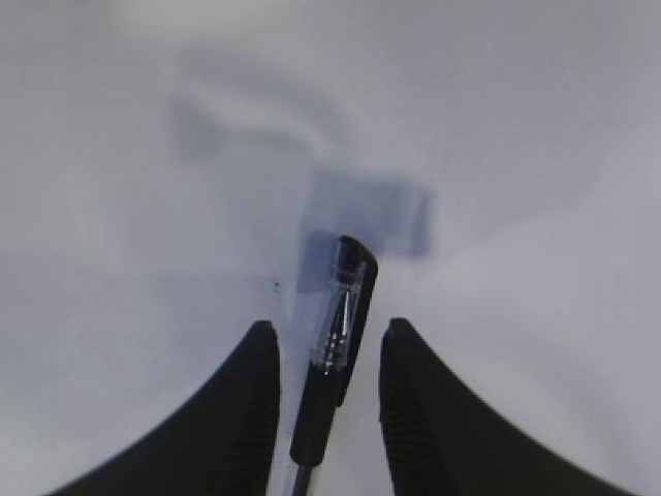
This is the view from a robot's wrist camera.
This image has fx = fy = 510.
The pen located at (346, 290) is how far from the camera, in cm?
13.5 cm from the camera.

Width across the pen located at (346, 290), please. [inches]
Something like 0.5 in.

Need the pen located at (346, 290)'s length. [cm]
6.7 cm, roughly.

